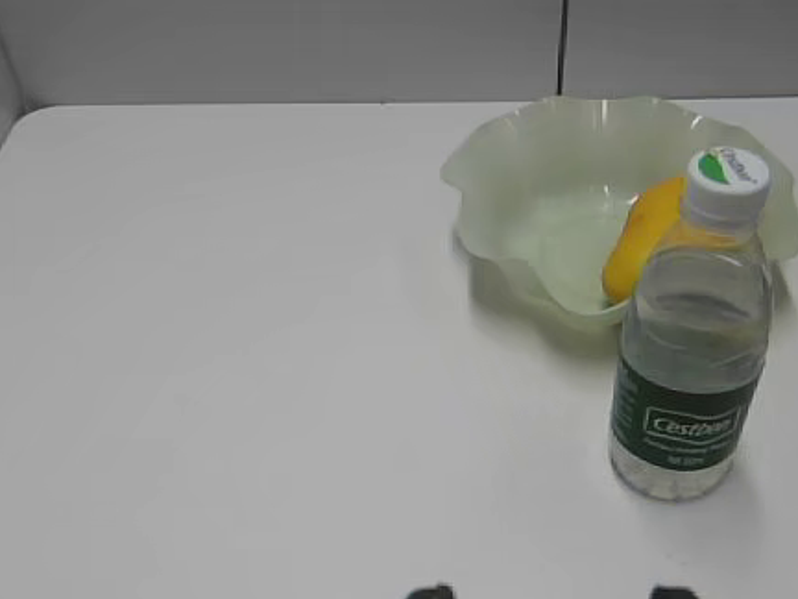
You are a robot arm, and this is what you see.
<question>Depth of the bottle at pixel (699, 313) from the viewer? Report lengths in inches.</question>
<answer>~14.2 in.</answer>
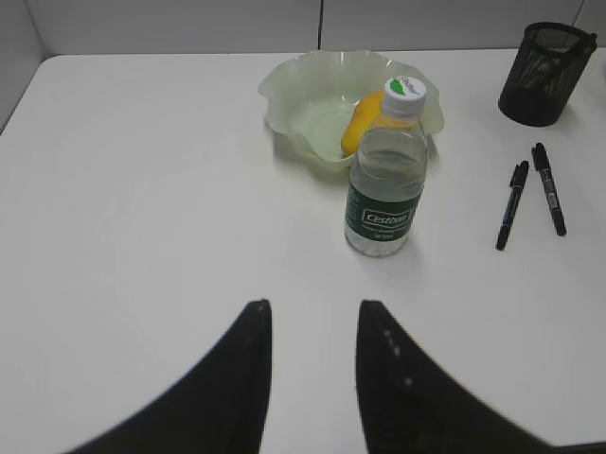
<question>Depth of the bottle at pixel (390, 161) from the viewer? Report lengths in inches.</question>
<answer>~14.3 in.</answer>
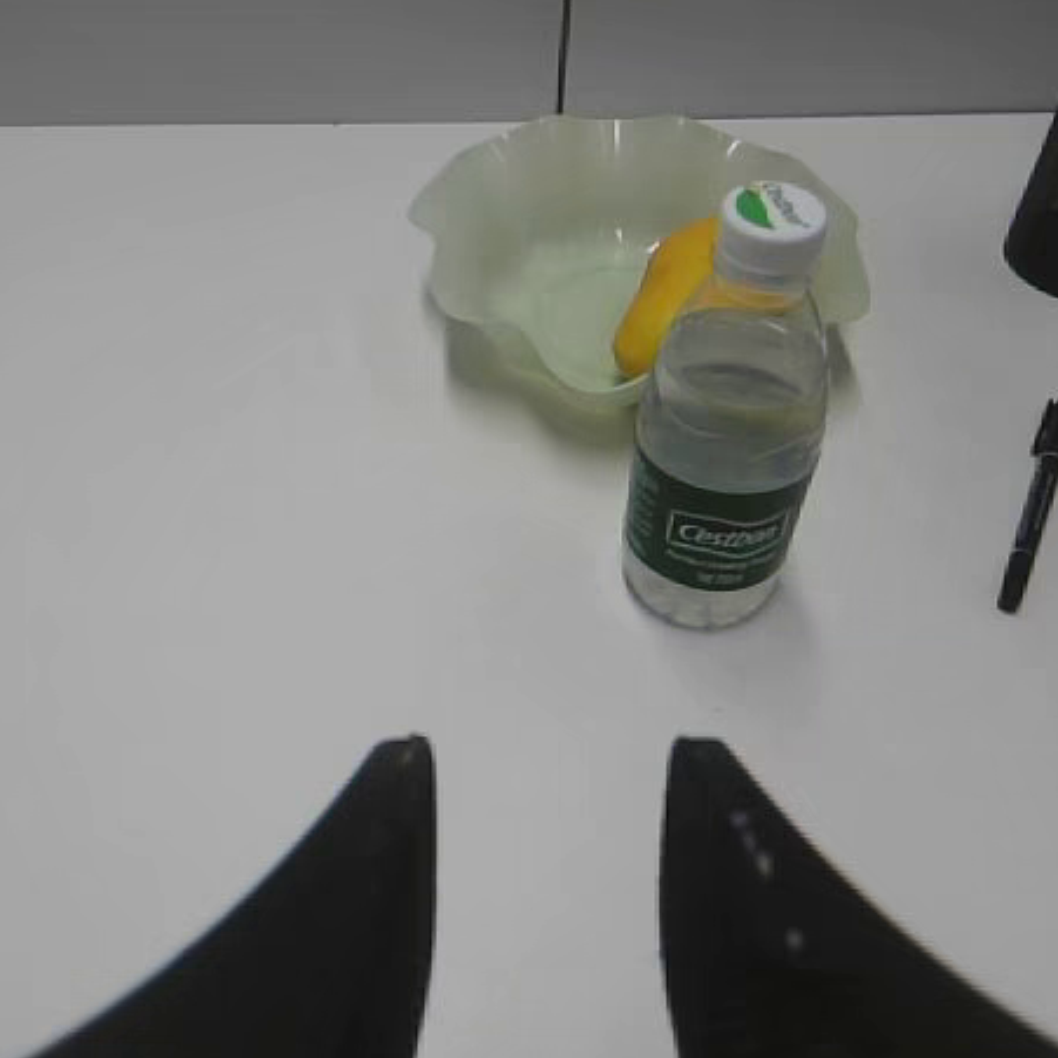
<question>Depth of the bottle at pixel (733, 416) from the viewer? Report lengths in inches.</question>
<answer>~14.4 in.</answer>
